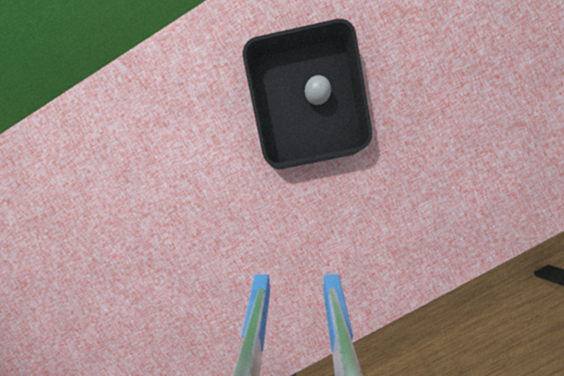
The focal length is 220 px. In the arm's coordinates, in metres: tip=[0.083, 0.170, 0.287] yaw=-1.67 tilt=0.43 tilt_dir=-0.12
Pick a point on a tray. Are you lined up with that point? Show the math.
Tray: pixel (289, 104)
Going straight down, the gripper lands at: (294, 221)
Gap right in the picture ≈ -0.009 m
Gap up in the picture ≈ 0.231 m
Picture right, in the arm's axes = (cos(yaw), sin(yaw)) = (cos(-1.67), sin(-1.67)) = (-0.099, -0.995)
Picture up, in the arm's axes = (-sin(yaw), cos(yaw)) = (0.995, -0.099)
Move = gap right · picture right + gap up · picture up = -0.009 · (-0.099, -0.995) + 0.231 · (0.995, -0.099) = (0.231, -0.014) m
Goal = tip + move = (0.083, 0.170) + (0.231, -0.014) = (0.314, 0.156) m
Distance to move = √(0.231² + (-0.014)²) = 0.231 m
Lined up (within 0.02 m)? 0.231 ≥ 0.02, so no
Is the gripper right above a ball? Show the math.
Ball: pixel (317, 90)
Going straight down, the gripper lands at: (294, 221)
Gap right in the picture ≈ 0.042 m
Gap up in the picture ≈ 0.236 m
Picture right, in the arm's axes = (cos(yaw), sin(yaw)) = (cos(-1.67), sin(-1.67)) = (-0.099, -0.995)
Picture up, in the arm's axes = (-sin(yaw), cos(yaw)) = (0.995, -0.099)
Move = gap right · picture right + gap up · picture up = 0.042 · (-0.099, -0.995) + 0.236 · (0.995, -0.099) = (0.231, -0.065) m
Goal = tip + move = (0.083, 0.170) + (0.231, -0.065) = (0.314, 0.105) m
Distance to move = √(0.231² + (-0.065)²) = 0.240 m
Lined up (within 0.02 m)? 0.240 ≥ 0.02, so no
